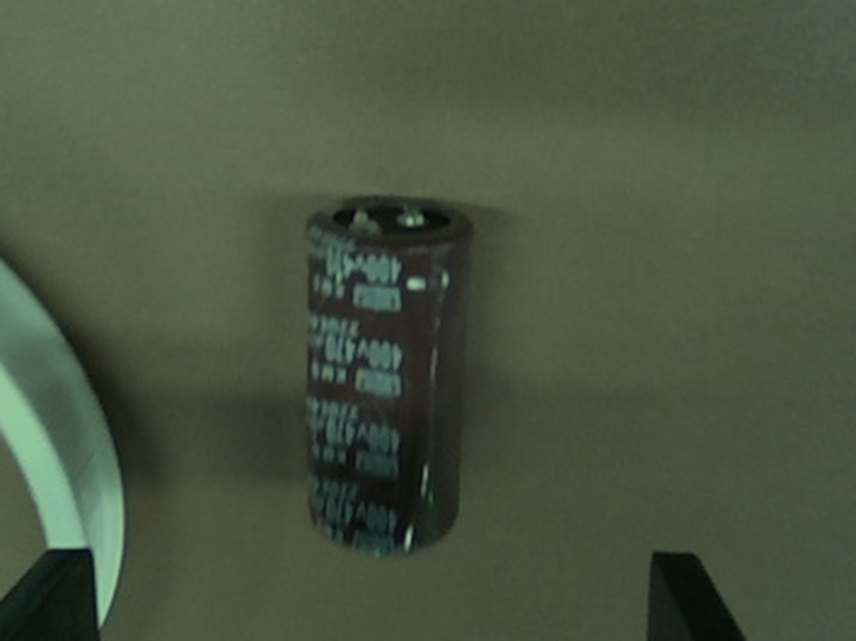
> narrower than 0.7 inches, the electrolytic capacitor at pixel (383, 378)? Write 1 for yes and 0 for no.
0
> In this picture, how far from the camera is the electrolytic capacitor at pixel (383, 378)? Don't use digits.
Six inches.
